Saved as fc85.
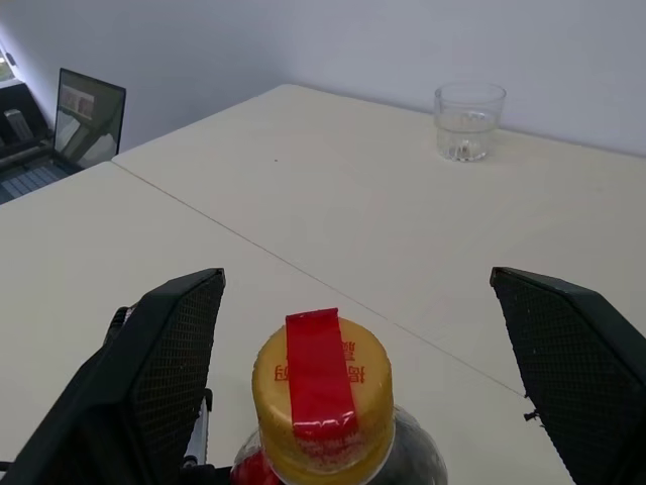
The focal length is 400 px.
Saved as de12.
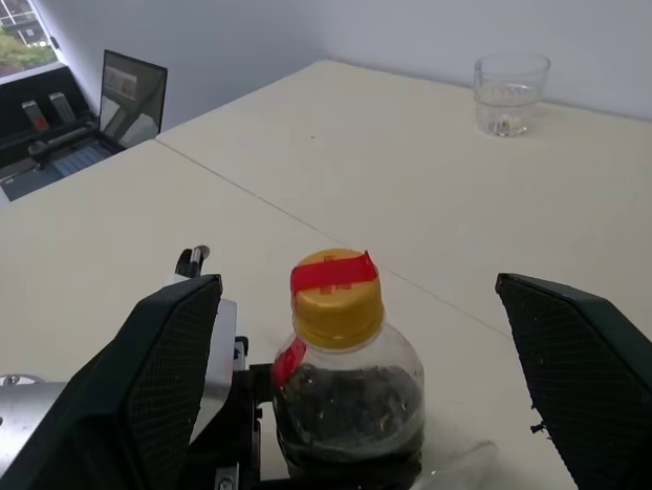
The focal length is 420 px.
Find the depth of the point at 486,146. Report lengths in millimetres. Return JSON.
{"result_mm": 511}
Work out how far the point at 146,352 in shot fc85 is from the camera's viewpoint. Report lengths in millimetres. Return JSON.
{"result_mm": 63}
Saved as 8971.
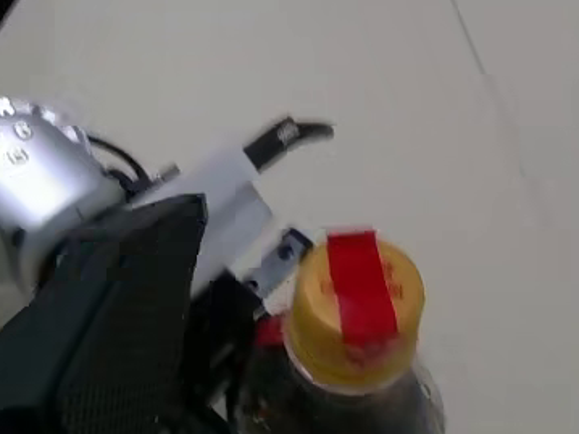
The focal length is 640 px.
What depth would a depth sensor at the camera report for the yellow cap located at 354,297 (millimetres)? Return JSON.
{"result_mm": 146}
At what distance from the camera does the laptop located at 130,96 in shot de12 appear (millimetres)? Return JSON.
{"result_mm": 983}
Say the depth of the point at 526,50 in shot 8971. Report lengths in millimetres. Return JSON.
{"result_mm": 522}
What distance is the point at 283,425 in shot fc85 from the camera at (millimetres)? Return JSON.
{"result_mm": 74}
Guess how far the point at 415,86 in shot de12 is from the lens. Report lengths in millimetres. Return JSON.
{"result_mm": 675}
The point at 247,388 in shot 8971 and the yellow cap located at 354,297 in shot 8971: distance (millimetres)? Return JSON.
{"result_mm": 59}
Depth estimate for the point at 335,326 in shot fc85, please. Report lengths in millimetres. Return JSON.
{"result_mm": 89}
